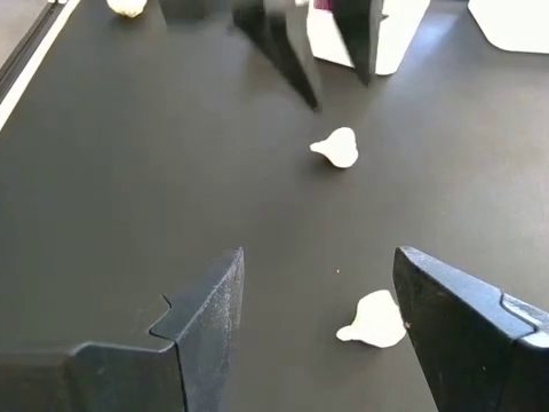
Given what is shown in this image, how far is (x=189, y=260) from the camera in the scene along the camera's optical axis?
0.905ft

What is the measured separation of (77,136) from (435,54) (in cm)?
42.2

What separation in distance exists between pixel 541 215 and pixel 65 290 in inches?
15.34

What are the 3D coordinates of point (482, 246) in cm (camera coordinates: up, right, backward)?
(-3.4, 17.2, -29.9)

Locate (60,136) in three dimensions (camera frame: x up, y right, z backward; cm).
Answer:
(6.1, -19.0, -33.9)

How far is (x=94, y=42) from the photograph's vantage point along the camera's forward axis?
0.426 meters

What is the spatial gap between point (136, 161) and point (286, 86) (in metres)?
0.177

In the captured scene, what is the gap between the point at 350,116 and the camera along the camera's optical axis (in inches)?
15.05

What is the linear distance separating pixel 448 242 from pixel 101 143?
310 mm

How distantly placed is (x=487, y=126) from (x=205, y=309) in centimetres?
41.3

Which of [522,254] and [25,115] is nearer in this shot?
[522,254]

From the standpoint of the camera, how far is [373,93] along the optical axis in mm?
408

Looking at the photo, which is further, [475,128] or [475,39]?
[475,39]

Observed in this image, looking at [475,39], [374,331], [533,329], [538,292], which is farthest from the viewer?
[475,39]

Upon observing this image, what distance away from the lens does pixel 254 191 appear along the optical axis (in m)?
0.317

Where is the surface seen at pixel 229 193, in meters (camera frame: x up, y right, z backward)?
(0.010, -0.037, -0.313)

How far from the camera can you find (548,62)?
0.475 metres

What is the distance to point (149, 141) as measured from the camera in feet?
1.125

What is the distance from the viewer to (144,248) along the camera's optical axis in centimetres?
28.0

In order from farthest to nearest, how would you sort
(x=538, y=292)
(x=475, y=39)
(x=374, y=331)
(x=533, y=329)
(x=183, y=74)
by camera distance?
(x=475, y=39) > (x=183, y=74) > (x=538, y=292) > (x=374, y=331) > (x=533, y=329)

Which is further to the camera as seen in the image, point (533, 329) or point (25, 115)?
point (25, 115)

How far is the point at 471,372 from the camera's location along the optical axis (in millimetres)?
67

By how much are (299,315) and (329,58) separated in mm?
309
